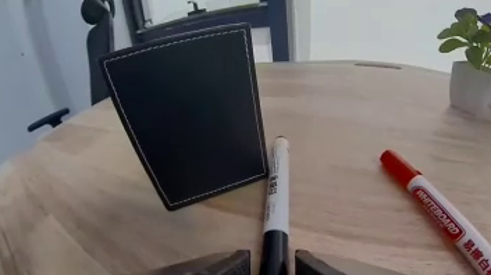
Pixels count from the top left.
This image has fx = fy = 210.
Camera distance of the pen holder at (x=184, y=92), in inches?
The camera is 4.4in from the pen holder at (x=184, y=92).

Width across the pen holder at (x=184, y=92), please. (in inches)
Around 3.3in across.

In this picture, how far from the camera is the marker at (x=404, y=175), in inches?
5.7in, roughly.

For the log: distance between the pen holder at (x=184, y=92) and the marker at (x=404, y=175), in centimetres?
Around 16.4cm, point to point.

